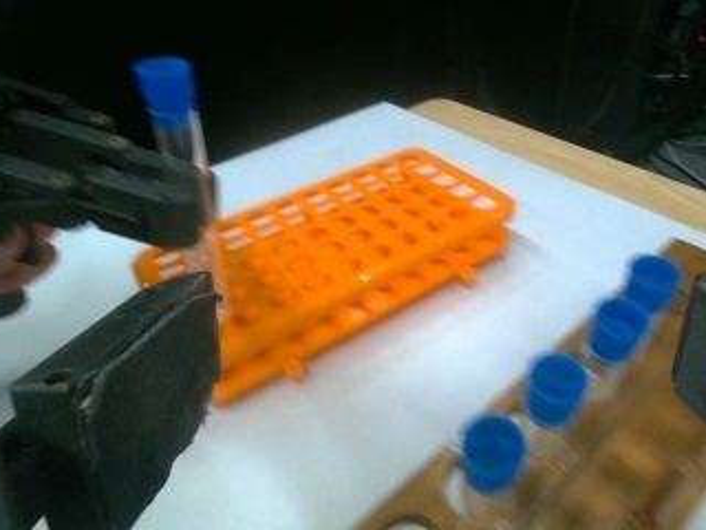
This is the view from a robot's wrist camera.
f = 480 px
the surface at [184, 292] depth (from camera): 0.08 m
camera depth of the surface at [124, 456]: 0.07 m
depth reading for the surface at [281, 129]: 1.28 m
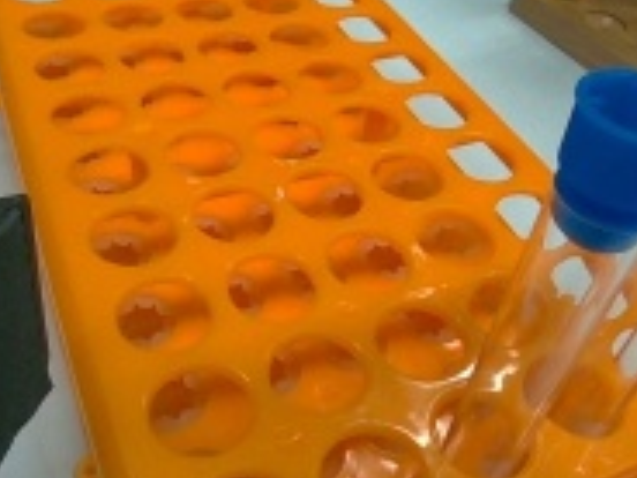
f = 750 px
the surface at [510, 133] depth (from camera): 0.20 m
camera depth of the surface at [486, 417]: 0.13 m
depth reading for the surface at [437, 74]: 0.22 m
